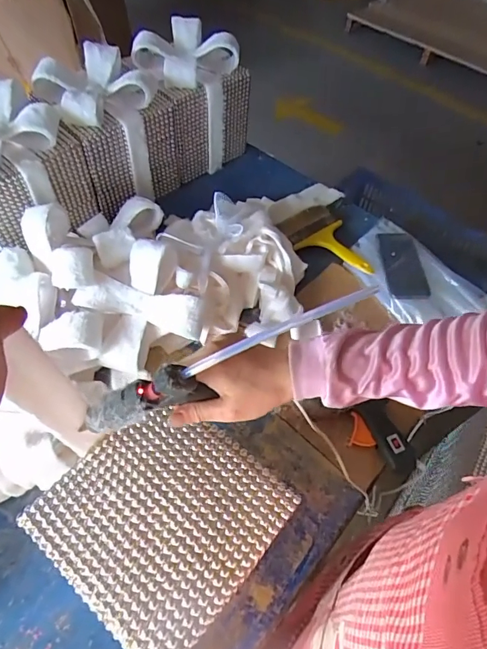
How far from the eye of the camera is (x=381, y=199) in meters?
1.519

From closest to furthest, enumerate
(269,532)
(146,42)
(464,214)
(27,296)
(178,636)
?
(178,636), (269,532), (27,296), (146,42), (464,214)

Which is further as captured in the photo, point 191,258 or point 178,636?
point 191,258

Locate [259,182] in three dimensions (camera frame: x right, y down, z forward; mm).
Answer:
(40, -345, 1056)

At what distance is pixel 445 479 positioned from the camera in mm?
1019

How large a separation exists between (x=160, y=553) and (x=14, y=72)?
2437 mm

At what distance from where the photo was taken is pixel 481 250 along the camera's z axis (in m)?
1.417

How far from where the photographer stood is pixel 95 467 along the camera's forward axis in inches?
17.80

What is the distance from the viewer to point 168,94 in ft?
2.822

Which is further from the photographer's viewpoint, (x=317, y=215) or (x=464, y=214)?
(x=464, y=214)

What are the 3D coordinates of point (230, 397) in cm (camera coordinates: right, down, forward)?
(-1.2, 6.5, 38.8)

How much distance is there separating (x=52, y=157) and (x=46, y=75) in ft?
0.539

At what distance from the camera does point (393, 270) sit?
83.9 centimetres

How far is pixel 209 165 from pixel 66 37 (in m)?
1.689

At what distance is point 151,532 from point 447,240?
1.394 metres

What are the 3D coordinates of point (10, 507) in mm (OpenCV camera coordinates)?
(-319, 250, 600)

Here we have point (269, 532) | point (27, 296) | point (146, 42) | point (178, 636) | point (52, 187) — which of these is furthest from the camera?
point (146, 42)

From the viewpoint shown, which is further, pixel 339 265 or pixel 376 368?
pixel 339 265

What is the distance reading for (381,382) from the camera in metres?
0.390

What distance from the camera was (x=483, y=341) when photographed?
371 mm

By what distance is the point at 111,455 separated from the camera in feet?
1.509

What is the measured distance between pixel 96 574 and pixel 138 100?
79.7cm

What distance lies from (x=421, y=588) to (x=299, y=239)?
0.729m
